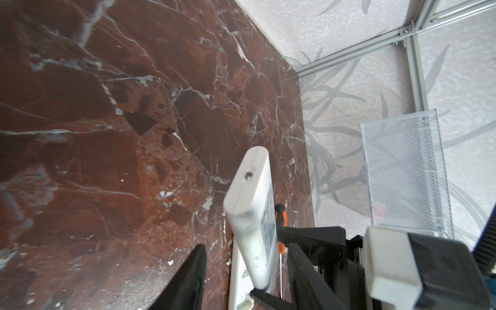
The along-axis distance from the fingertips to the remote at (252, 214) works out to 9 mm.
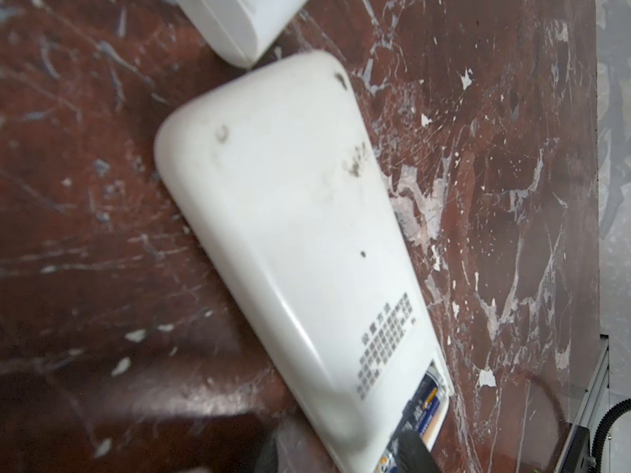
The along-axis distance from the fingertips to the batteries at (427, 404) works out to 25 mm.
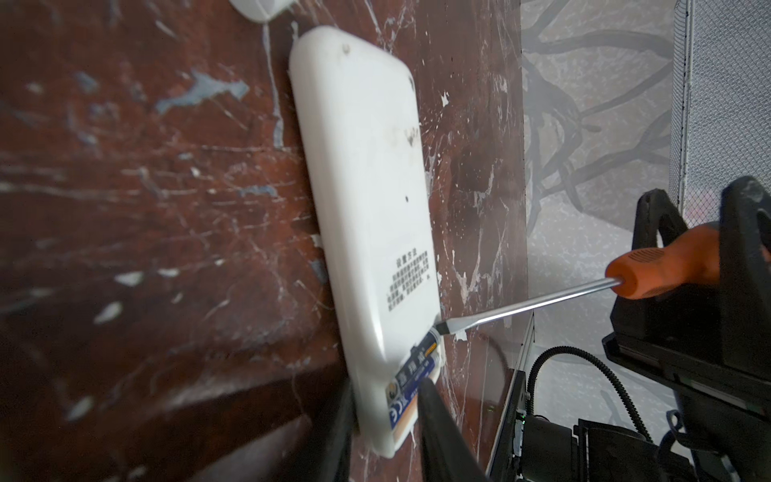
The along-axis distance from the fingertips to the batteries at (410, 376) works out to 7 mm.
